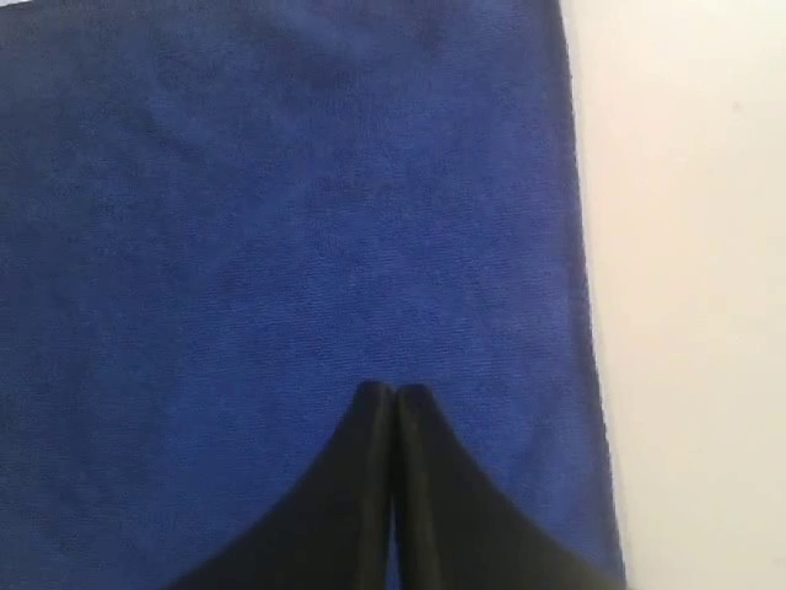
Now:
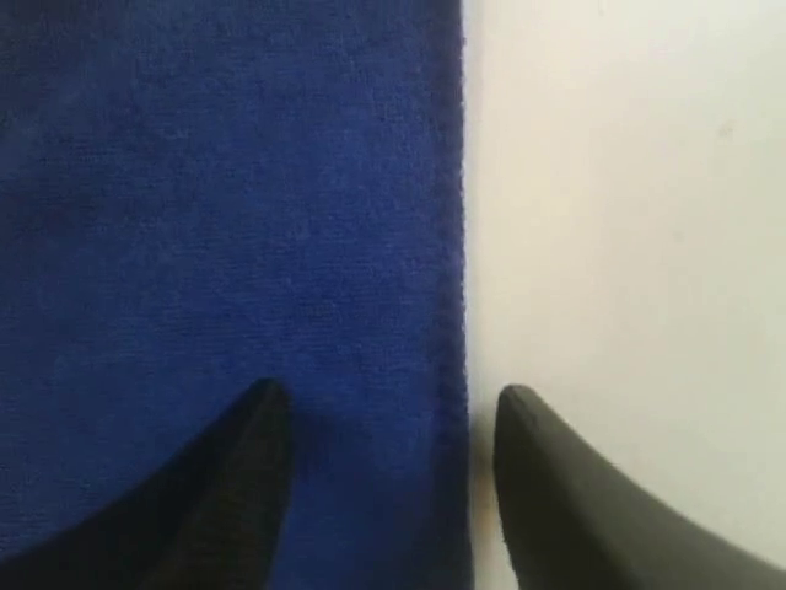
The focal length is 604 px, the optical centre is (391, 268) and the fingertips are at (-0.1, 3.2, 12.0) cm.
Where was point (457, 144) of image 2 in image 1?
[570, 136]
